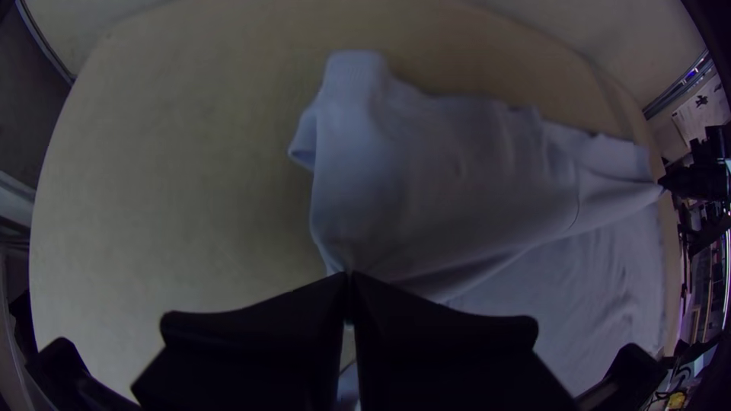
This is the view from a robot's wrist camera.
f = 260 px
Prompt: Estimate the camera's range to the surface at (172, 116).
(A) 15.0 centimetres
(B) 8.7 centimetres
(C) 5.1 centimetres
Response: A

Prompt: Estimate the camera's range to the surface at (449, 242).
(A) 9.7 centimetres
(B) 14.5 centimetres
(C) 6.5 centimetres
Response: B

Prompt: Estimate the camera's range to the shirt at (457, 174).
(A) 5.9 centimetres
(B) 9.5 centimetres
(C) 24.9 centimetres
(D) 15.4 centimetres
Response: D

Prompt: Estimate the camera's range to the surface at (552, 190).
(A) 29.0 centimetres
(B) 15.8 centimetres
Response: B

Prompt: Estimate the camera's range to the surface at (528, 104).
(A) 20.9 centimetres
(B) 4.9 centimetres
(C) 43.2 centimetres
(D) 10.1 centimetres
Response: A

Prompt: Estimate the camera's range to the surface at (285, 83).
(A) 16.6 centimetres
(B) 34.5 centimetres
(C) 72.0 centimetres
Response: A

